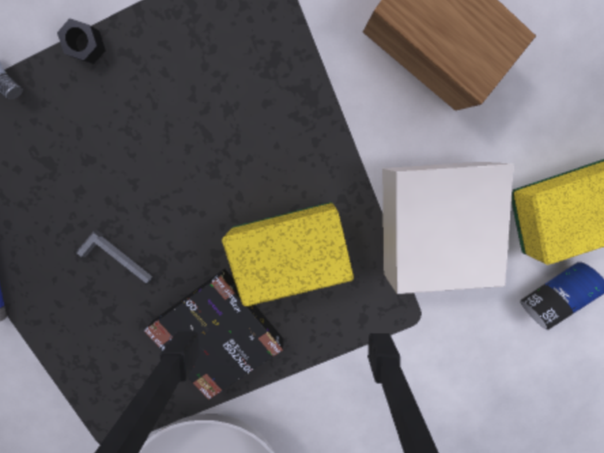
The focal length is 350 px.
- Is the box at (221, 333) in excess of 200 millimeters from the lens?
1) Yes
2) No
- 1
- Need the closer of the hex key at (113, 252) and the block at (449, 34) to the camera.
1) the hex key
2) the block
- 2
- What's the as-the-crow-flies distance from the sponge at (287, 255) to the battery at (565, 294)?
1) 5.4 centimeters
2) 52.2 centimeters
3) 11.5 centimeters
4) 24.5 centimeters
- 4
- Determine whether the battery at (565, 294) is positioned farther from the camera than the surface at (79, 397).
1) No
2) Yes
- 1
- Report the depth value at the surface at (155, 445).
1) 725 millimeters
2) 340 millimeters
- 2
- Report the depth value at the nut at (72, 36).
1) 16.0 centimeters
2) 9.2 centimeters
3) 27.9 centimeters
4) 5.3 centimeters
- 3
